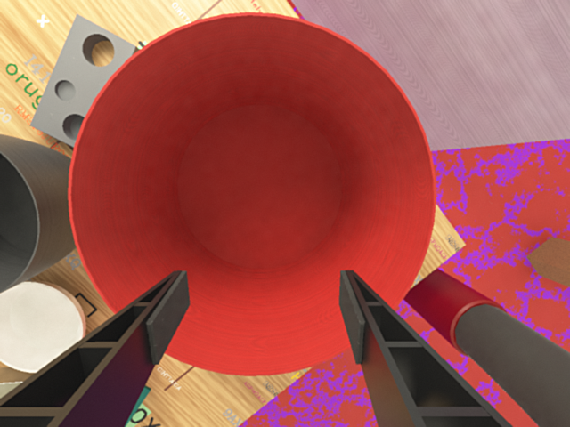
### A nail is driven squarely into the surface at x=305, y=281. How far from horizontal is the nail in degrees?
6

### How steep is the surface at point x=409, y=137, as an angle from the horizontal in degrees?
86

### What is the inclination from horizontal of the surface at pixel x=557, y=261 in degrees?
90

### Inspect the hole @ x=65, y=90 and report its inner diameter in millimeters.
23

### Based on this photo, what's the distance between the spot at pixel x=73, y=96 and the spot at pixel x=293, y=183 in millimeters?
281

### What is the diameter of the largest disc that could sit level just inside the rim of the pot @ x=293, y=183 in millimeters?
253

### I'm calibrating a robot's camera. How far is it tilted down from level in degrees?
81

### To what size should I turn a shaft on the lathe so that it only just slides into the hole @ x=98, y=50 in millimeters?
35

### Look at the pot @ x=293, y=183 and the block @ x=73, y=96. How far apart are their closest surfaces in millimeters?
91

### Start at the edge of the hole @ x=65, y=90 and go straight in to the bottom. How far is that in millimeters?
6

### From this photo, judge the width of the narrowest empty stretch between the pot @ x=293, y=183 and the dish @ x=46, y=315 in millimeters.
162

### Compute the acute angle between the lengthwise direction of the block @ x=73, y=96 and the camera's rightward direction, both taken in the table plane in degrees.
62

